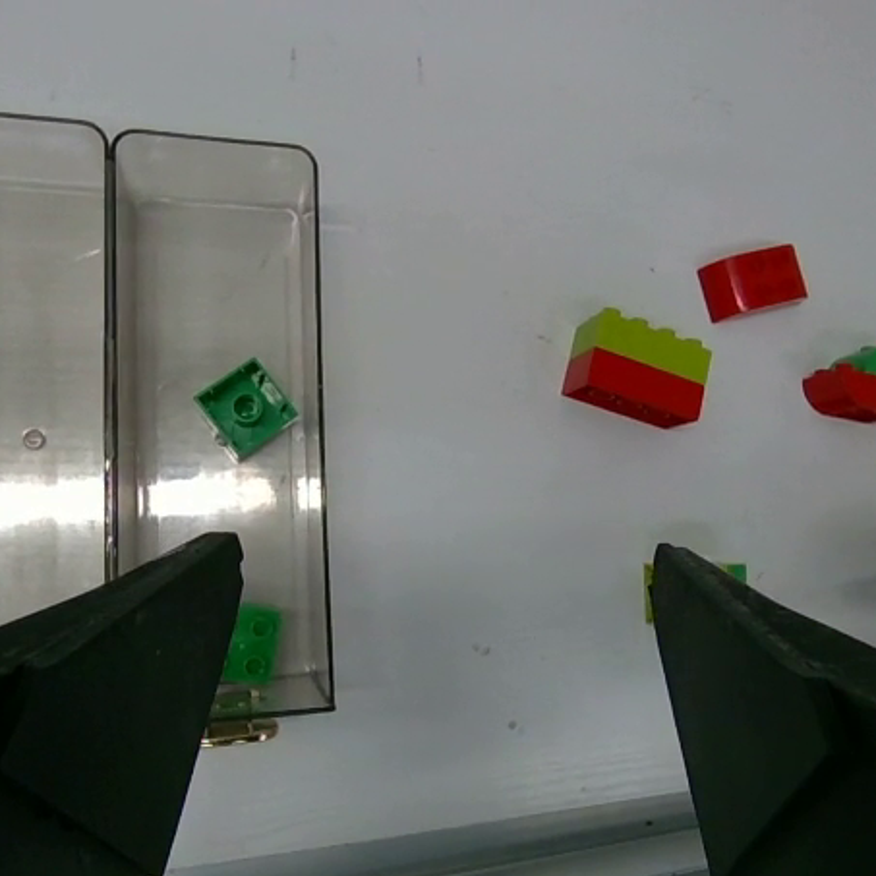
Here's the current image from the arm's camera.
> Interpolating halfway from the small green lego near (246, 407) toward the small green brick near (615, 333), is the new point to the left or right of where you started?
right
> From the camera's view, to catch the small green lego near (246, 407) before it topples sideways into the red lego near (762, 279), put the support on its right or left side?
right
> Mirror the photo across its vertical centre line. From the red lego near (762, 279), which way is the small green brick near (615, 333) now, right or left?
right
